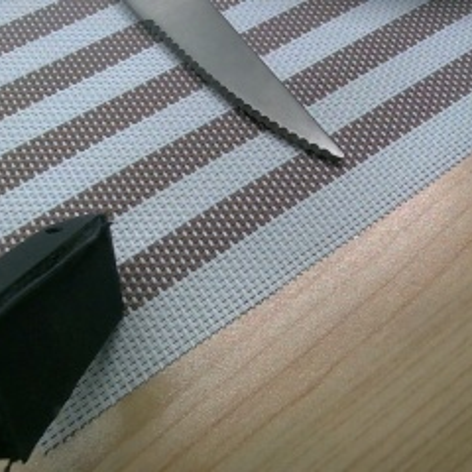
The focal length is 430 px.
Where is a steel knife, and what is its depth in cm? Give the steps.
Position in the image: (238, 75)
Edge pixels: (219, 94), (255, 54)
Apparent span = √((255 - 219)² + (94 - 54)²) = 54 px
Real span ≈ 1.6 cm
Depth = focal length · real span / apparent span = 430 · 1.6 / 54 = 12.7 cm
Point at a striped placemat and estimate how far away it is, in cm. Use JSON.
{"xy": [81, 148], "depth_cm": 11.1}
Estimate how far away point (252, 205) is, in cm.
10.4
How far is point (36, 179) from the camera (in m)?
0.107
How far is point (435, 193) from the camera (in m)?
0.106
